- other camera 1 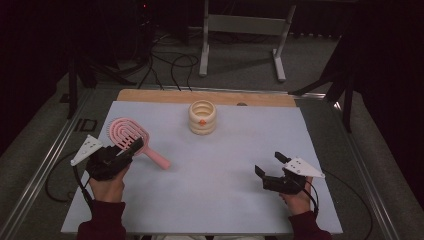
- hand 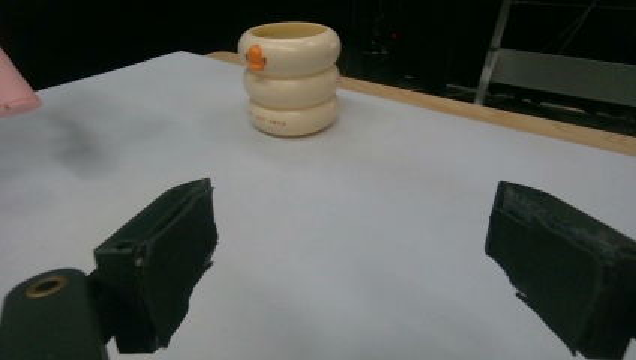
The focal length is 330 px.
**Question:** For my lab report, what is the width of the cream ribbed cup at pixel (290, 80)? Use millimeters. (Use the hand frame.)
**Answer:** 96

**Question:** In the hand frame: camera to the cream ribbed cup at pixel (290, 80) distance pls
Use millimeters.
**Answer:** 310

